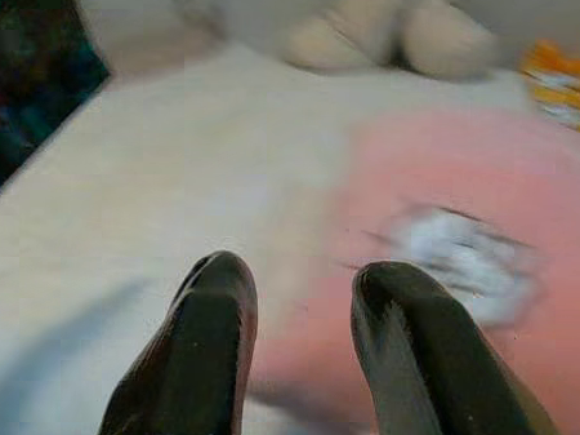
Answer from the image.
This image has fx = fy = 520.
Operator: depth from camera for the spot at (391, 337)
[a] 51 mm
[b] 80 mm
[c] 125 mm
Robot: b
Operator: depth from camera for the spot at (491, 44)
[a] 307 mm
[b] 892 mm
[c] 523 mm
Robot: b
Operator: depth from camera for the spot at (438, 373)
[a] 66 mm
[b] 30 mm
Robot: a
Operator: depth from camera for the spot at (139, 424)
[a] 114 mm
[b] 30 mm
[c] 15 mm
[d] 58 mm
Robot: d
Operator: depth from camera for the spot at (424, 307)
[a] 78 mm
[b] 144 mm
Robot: a
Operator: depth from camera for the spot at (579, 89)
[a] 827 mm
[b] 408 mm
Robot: a
